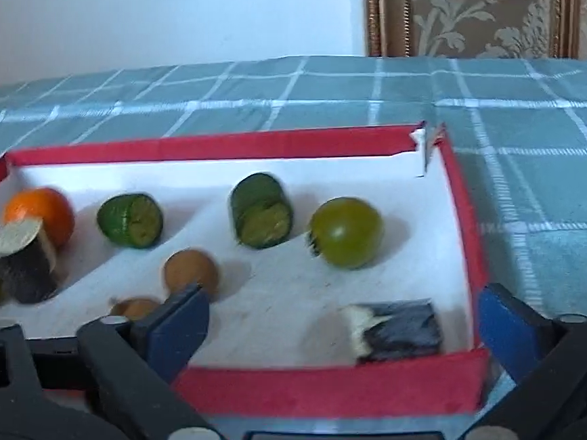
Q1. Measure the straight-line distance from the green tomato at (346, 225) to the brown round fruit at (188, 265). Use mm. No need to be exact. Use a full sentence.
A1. A string stretched from the green tomato at (346, 225) to the brown round fruit at (188, 265) would measure 76 mm.

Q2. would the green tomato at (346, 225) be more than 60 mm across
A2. No

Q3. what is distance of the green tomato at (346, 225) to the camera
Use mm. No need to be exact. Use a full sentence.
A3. The scene depth at the green tomato at (346, 225) is 235 mm.

